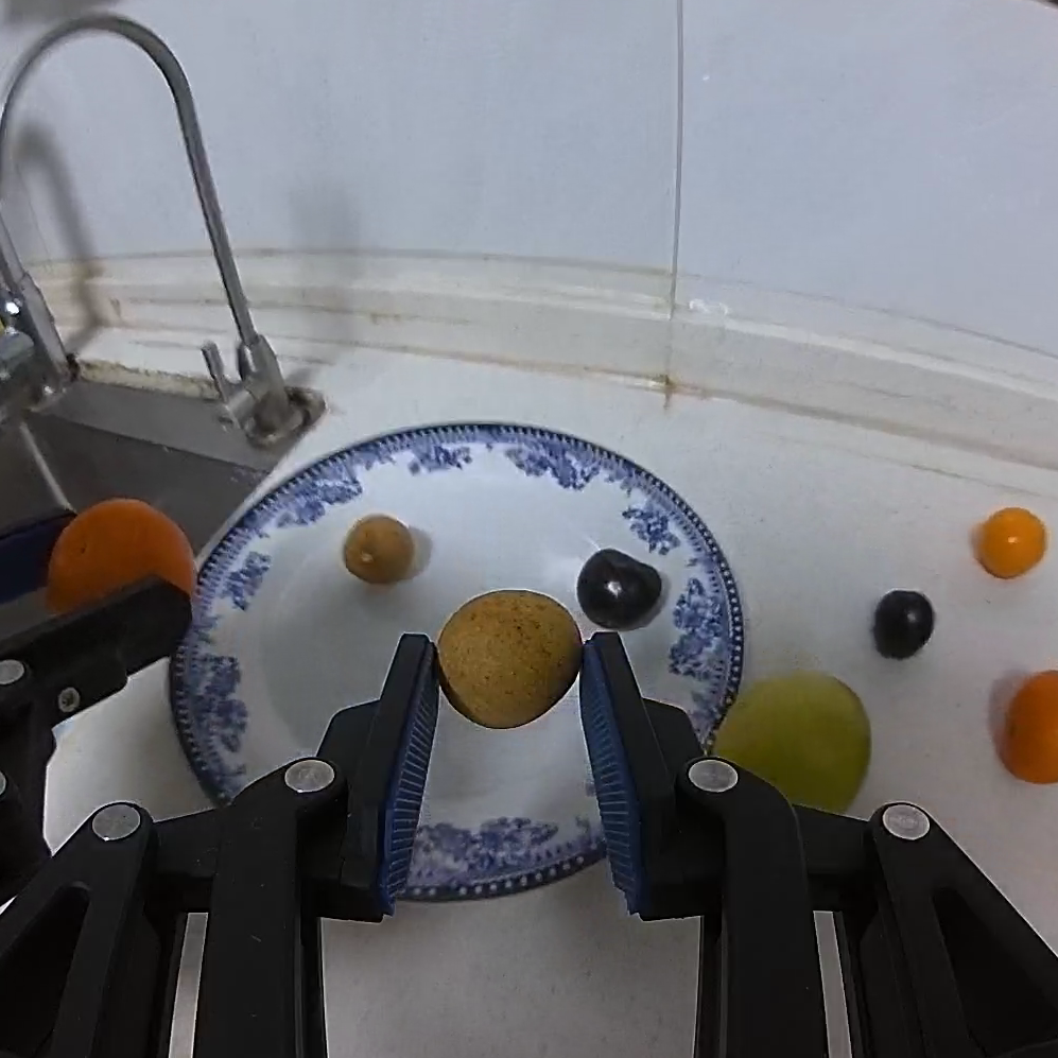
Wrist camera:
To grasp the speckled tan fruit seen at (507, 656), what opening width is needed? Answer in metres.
0.025 m
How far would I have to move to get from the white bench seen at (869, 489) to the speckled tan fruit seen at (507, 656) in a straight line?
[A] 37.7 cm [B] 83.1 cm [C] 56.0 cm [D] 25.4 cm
D
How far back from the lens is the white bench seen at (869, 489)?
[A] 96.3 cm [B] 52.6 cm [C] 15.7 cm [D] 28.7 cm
D
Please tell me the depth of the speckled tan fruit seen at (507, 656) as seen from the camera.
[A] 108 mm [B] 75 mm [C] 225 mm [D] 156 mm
A
